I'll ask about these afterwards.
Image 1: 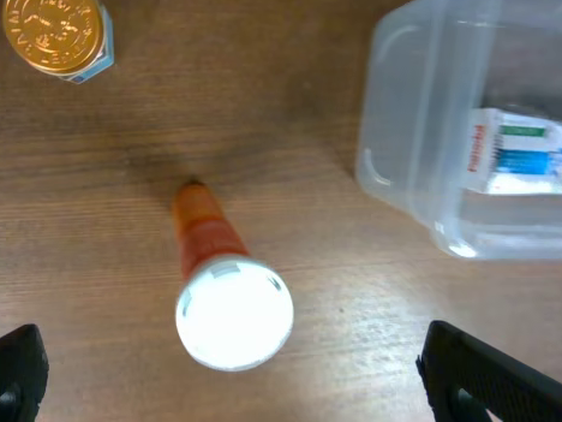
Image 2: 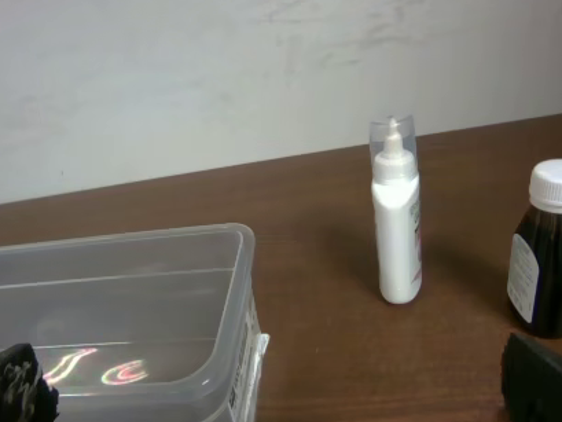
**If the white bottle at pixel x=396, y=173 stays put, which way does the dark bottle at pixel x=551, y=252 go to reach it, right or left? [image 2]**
left

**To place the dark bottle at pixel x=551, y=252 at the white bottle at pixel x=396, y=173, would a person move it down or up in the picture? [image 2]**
up

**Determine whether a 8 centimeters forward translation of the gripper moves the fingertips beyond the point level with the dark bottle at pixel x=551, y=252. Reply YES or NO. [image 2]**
NO

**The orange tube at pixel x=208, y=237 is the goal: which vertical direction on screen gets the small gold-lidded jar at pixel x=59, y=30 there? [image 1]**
down

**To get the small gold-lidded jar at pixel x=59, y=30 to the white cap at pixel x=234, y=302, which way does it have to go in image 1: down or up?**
down

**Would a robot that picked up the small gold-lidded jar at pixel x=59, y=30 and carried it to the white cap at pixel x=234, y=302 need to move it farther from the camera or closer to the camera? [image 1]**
closer

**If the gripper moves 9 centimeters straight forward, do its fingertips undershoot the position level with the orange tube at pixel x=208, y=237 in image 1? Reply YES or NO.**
NO

